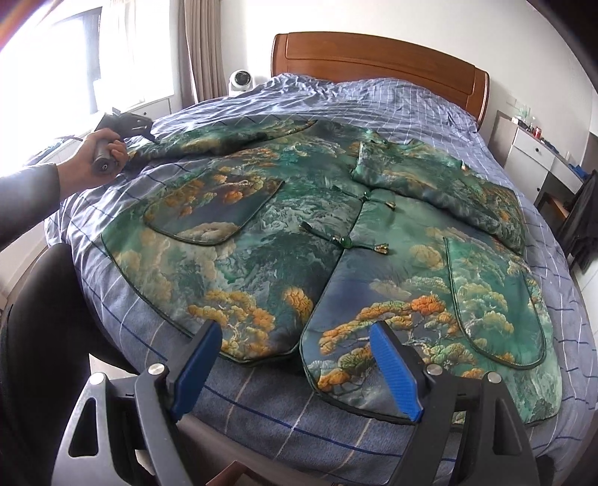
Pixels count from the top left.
Locate the bed and estimate the distance from the camera (mm). If it isn't there, say "not visible".
(441, 108), 959 mm
Can the camera see the jacket right now? Yes or no?
yes
Estimate the camera's range to the spot at pixel (353, 325).
137 mm
